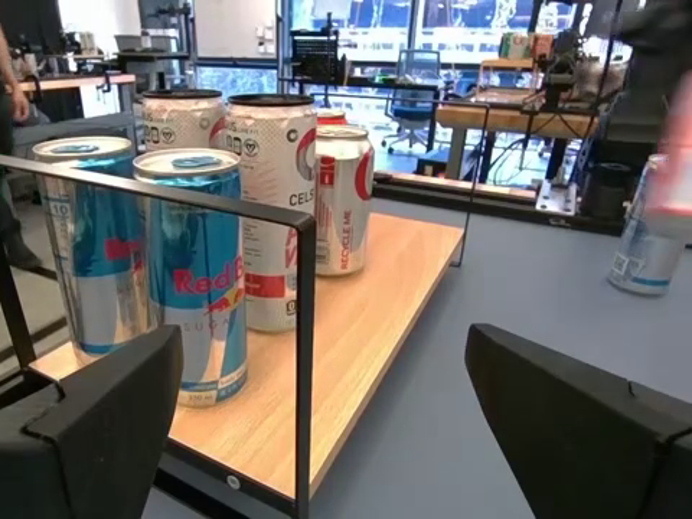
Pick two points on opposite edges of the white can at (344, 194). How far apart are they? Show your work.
True size ≈ 12.5 cm
Opposite edges: (344, 126), (344, 274)
Size in pixels = 274 - 126 = 148 px
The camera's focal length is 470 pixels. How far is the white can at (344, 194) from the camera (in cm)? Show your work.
Distance from the camera = focal length · true size / size in pixels = 470 · 12.5 / 148 = 39.7 cm
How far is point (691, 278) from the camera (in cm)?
52.6
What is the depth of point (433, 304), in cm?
46.9
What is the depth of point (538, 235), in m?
0.64
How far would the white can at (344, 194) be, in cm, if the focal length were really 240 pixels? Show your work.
Distance from the camera = focal length · true size / size in pixels = 240 · 12.5 / 148 = 20.3 cm
